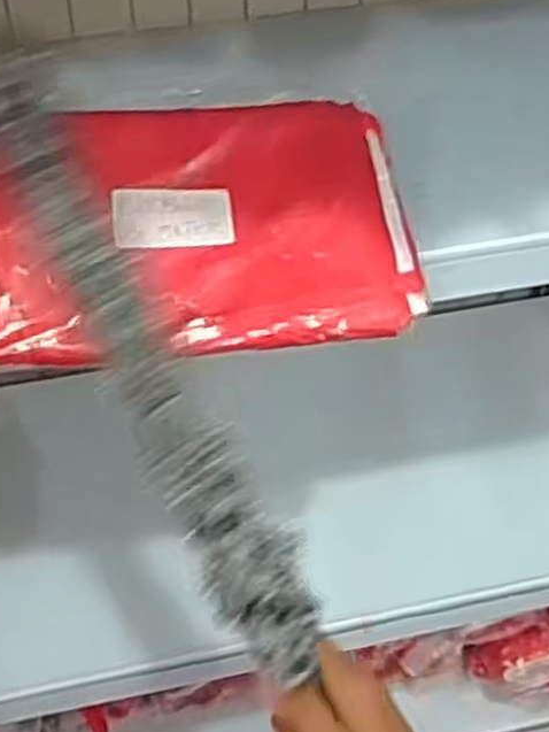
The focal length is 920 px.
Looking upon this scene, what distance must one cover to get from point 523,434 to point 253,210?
0.485 meters

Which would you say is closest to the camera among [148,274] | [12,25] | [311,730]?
[311,730]

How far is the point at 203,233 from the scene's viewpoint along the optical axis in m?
0.493

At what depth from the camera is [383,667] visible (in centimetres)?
97.3

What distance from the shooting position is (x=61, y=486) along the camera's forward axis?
34.16 inches

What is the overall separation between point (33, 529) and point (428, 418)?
38.1cm

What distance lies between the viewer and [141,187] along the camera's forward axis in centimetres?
48.9

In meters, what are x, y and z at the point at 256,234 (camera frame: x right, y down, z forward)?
(-0.010, -0.072, 0.499)

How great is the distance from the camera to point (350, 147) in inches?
20.48

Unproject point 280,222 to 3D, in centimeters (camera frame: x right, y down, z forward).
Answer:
(0.3, -7.9, 50.4)

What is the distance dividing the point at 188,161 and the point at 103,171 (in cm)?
4.8

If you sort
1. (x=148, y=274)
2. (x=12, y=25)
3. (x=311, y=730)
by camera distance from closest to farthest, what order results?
(x=311, y=730)
(x=148, y=274)
(x=12, y=25)

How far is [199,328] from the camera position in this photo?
18.62 inches

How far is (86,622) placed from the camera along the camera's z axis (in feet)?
2.500

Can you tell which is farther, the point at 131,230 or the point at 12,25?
the point at 12,25

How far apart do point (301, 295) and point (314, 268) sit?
0.70 inches

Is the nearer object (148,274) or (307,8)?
(148,274)

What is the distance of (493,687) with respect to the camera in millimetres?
1035

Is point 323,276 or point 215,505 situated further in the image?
point 323,276

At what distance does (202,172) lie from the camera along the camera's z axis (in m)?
0.503

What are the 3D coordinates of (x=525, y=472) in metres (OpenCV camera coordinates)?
(0.239, 0.102, 0.880)

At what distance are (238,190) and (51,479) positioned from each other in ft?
1.524

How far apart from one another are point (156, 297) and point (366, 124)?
0.165m
